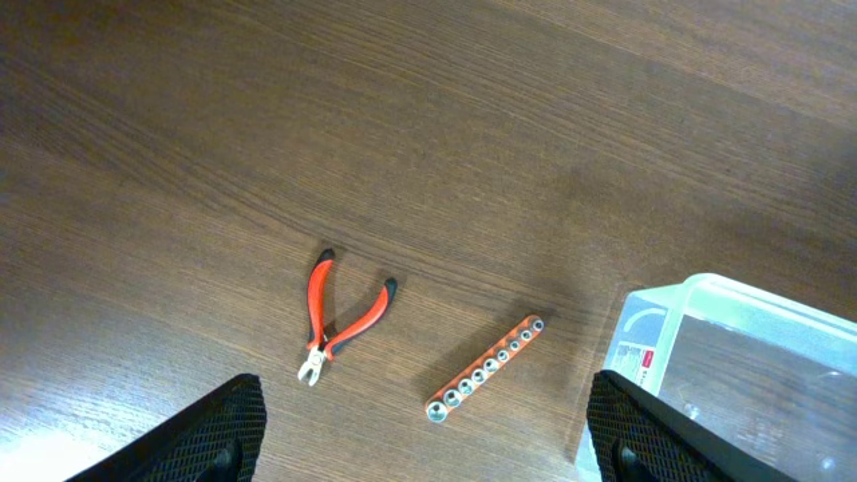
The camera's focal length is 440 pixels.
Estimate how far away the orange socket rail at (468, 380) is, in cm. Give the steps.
True size ~ 12.3 cm
Edge pixels: (428, 416), (540, 319)
Size in pixels = sqrt((540 - 428)**2 + (416 - 319)**2) = 148 px
Distance = focal length * true size / size in pixels = 440 * 12.3 / 148 = 36.6 cm
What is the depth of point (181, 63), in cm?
39.1
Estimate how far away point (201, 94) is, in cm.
38.8
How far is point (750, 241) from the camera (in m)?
0.391
